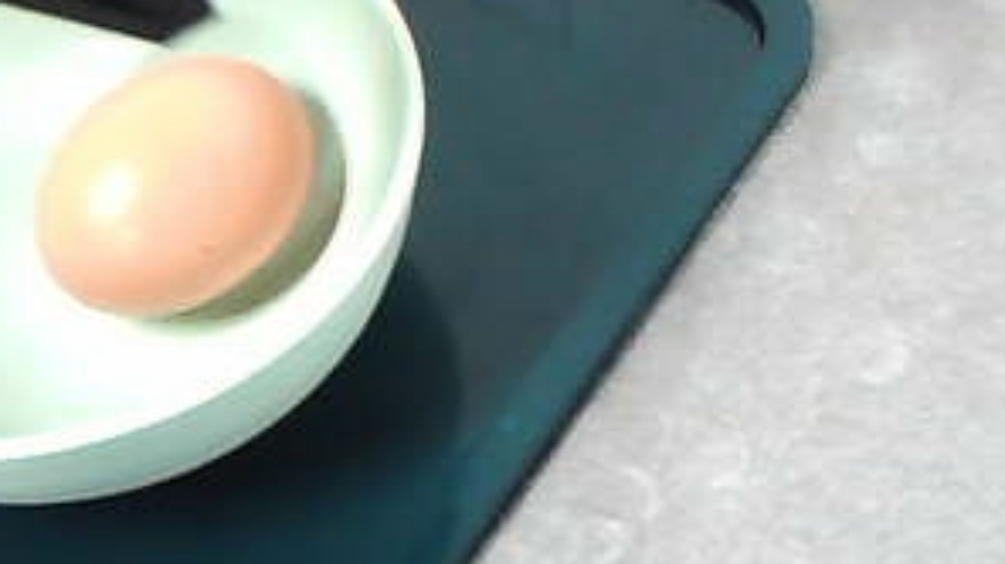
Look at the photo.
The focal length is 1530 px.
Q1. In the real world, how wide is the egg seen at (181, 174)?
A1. Close to 57 millimetres.

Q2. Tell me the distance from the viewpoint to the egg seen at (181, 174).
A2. Roughly 294 millimetres.

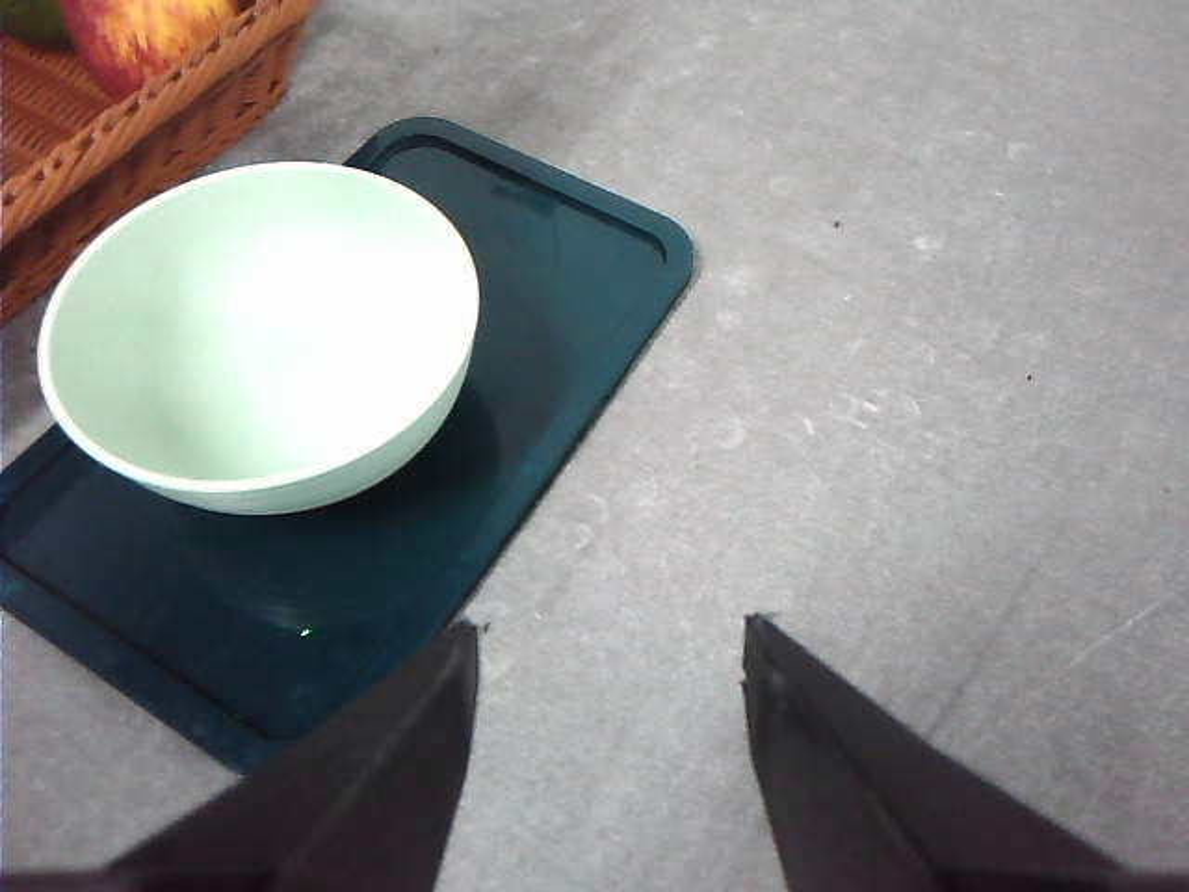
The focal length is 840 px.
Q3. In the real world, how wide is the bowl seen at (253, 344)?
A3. Close to 131 millimetres.

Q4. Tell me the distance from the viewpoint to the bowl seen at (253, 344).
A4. Roughly 321 millimetres.

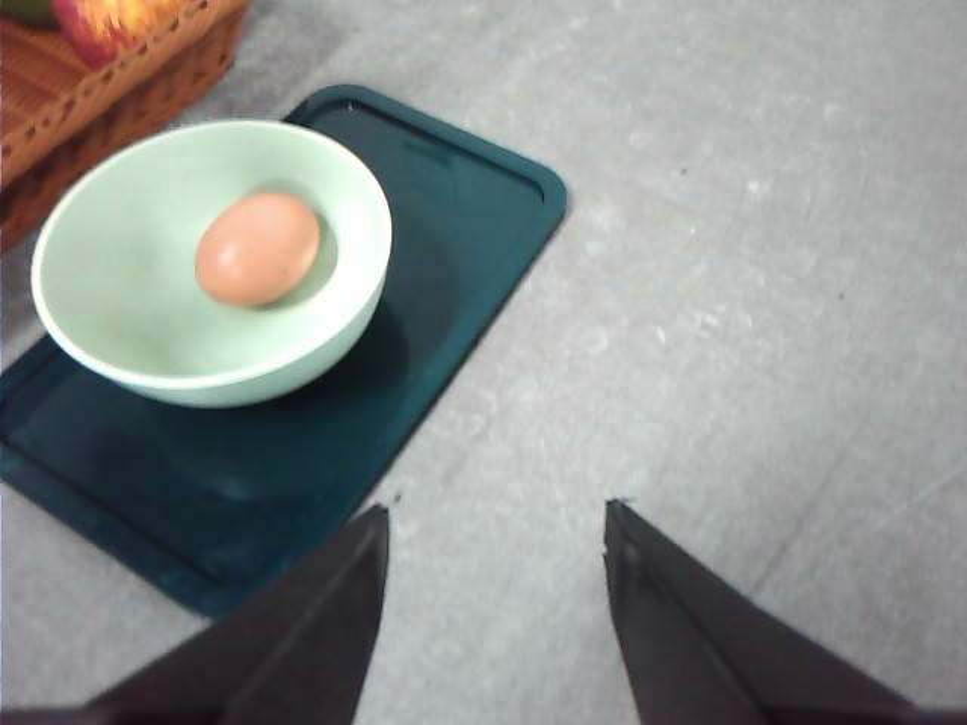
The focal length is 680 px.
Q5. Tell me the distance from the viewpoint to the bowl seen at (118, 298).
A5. Roughly 293 millimetres.

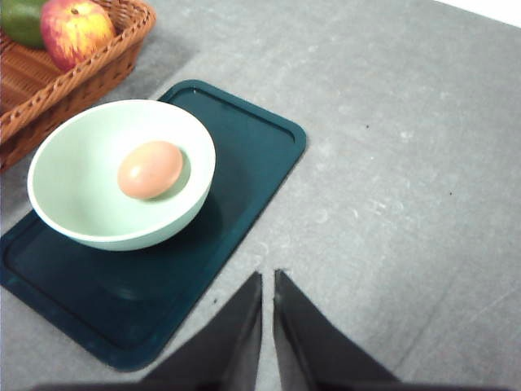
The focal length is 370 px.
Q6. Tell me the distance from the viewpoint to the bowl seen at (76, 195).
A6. Roughly 304 millimetres.

